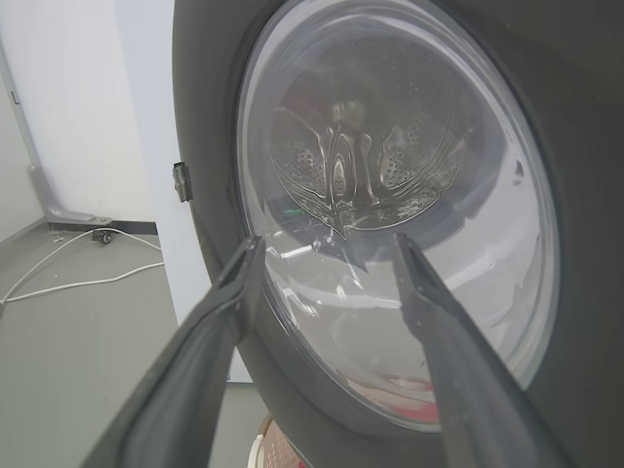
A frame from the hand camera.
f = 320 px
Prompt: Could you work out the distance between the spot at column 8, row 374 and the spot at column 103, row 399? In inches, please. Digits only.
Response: 9.5

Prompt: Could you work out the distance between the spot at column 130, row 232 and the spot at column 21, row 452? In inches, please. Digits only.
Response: 29.5

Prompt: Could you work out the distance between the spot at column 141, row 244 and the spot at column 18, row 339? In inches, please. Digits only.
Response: 17.1

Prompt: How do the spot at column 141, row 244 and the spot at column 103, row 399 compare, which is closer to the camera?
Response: spot at column 103, row 399

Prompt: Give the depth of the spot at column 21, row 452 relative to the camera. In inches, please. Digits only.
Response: 21.8

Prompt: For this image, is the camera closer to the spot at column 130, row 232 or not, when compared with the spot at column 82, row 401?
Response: No

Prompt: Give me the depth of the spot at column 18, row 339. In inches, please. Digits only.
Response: 30.3

